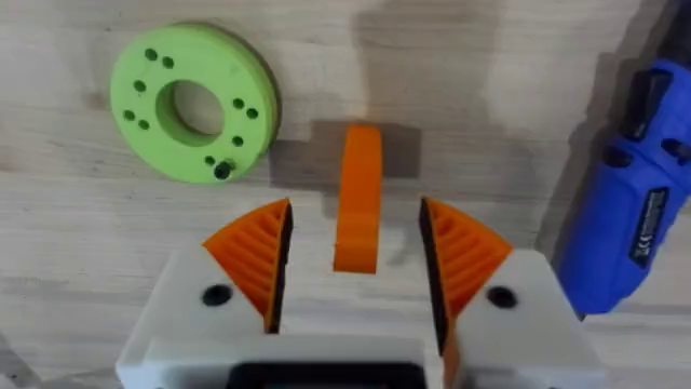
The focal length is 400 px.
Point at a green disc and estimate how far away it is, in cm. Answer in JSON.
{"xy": [192, 53], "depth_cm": 20.0}
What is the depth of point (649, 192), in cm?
20.2
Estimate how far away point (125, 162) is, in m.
0.253
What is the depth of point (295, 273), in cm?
29.1
